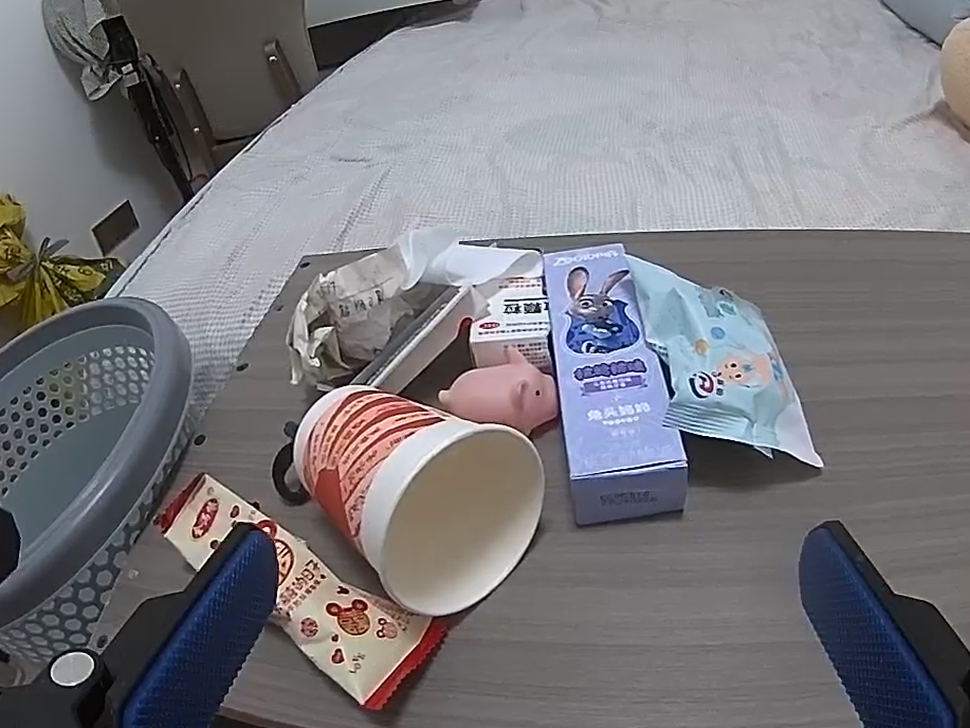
The purple box — how wide is it in reality?
Options: 4.3 cm | 8.6 cm | 2.2 cm | 17.2 cm
4.3 cm
Identify whichever of the pink pig toy near 514,395 and the basket near 68,429 lies farther from the camera.
Options: the pink pig toy | the basket
the basket
